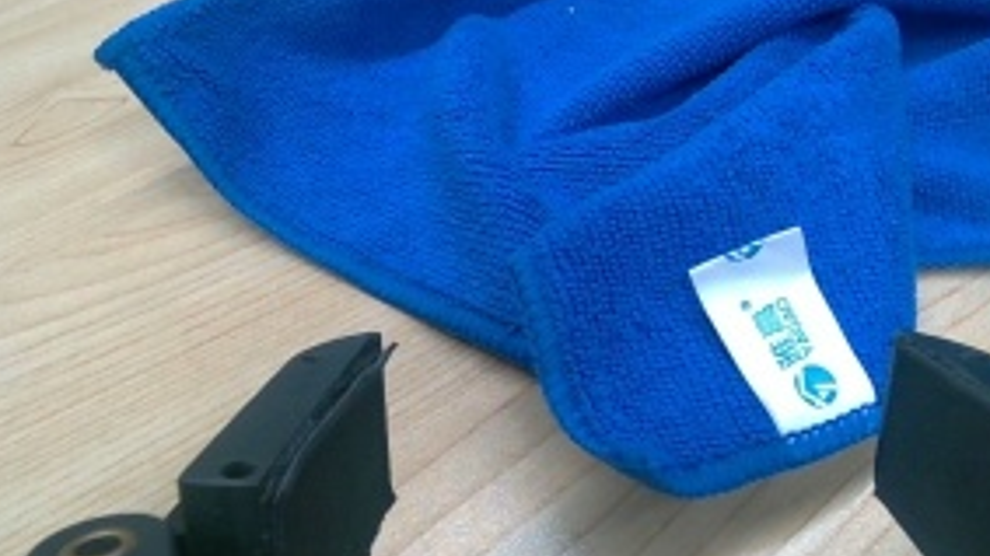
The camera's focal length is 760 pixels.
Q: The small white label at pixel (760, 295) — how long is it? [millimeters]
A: Approximately 37mm
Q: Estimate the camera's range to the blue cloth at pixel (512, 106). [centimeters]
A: Approximately 20.2cm
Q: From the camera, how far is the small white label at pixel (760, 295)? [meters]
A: Approximately 0.152m
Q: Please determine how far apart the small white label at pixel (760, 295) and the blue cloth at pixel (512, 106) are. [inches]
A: Approximately 3.6in
